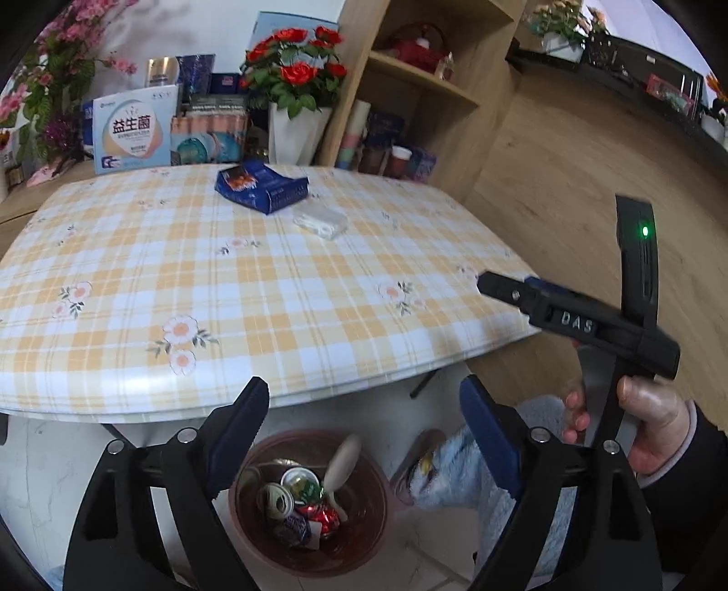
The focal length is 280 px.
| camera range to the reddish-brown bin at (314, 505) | 0.49 meters |
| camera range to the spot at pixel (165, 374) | 0.20 meters |
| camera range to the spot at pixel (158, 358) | 0.21 meters |
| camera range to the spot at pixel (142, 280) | 0.26 meters |
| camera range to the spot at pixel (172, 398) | 0.20 meters |
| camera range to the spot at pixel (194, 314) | 0.26 meters |
